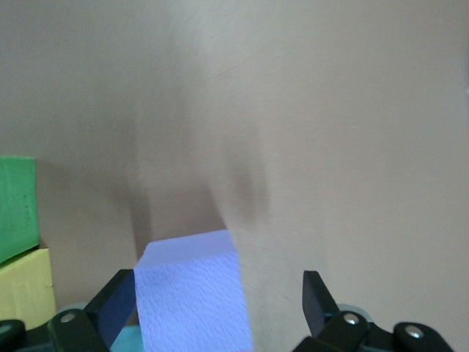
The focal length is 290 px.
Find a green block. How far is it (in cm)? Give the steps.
Position in the image: (15, 210)
Opposite edges: (20, 157), (20, 254)
Apparent span = 254 - 157 = 97 px
True span ~ 6.3 cm
Distance = focal length * true span / apparent span = 290 * 6.3 / 97 = 18.8 cm
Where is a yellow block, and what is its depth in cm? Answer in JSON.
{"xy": [26, 289], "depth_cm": 17.6}
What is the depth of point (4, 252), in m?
0.167
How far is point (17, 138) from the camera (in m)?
0.197
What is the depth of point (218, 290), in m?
0.152
